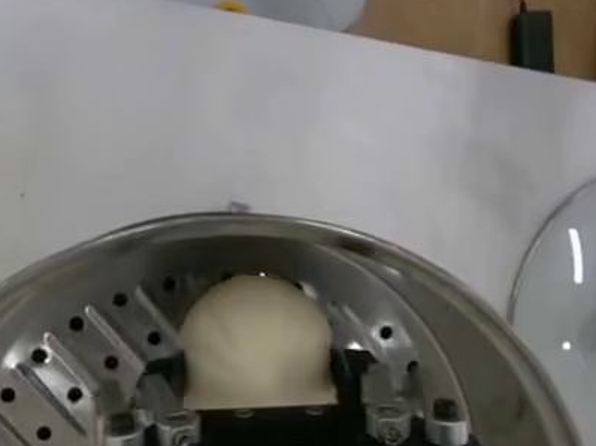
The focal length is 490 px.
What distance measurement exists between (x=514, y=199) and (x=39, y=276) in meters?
0.411

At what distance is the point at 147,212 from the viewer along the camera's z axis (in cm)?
36.7

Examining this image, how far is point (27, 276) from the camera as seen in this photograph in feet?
0.469

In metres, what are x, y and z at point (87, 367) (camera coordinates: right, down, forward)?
(-0.100, 0.069, 0.220)

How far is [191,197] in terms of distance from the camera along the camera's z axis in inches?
14.83

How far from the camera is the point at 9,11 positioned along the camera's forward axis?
33.3 cm

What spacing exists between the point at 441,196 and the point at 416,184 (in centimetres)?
2.5

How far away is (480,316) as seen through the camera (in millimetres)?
191

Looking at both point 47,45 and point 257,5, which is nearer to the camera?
point 47,45

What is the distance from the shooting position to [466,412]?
0.261m

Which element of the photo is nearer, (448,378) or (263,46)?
(448,378)

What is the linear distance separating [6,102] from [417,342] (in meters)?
0.318

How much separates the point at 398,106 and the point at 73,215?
10.75 inches

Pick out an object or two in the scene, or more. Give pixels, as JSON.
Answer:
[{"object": "bun", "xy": [254, 340]}]

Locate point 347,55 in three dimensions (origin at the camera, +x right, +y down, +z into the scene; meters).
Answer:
(0.038, -0.133, 0.409)

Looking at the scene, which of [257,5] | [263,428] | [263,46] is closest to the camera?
[263,428]

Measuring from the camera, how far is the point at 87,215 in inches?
13.93

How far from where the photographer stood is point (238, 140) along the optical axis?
0.386m
